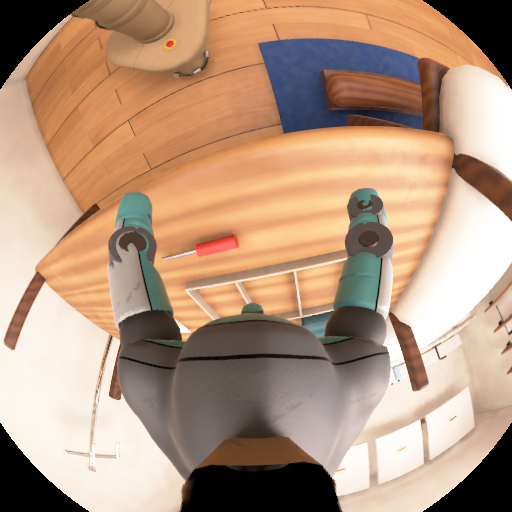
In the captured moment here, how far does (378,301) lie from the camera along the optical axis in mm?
53

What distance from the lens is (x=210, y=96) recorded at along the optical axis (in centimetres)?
65.6

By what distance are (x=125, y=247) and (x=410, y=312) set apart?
2.079ft

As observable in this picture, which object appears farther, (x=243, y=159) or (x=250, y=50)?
(x=250, y=50)

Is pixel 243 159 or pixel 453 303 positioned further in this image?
pixel 453 303

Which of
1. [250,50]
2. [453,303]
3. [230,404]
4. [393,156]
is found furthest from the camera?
[250,50]

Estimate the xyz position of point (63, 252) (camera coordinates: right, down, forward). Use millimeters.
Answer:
(-452, -8, 262)

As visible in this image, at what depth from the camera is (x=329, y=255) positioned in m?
0.286

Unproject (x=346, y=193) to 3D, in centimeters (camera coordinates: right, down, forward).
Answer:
(12.0, -8.3, 21.4)

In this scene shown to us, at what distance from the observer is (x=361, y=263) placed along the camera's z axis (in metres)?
0.064

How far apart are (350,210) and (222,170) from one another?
6.16 inches

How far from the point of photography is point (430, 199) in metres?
0.207

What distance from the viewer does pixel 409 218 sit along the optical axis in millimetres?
238

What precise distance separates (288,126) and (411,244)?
0.828 m

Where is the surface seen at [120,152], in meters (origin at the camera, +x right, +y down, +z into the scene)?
(-0.832, -0.636, 0.786)

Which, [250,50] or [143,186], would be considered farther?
[250,50]

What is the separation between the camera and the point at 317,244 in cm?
27.6

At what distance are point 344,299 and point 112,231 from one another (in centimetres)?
33.0

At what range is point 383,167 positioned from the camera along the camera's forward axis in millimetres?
183

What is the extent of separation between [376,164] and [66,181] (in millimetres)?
1825

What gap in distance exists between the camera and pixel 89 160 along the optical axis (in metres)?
0.760

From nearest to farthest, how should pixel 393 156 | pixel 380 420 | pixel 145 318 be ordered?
pixel 145 318, pixel 393 156, pixel 380 420

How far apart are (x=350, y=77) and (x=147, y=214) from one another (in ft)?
3.185
